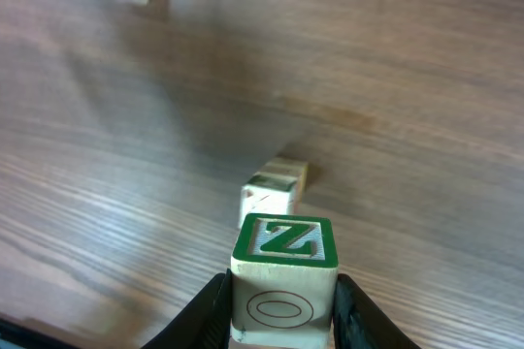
Wrist camera up/down from the tool axis toward the pale wooden cube at (284, 257) ... Up
depth at the pale wooden cube at (284, 257) ... 3.5 inches
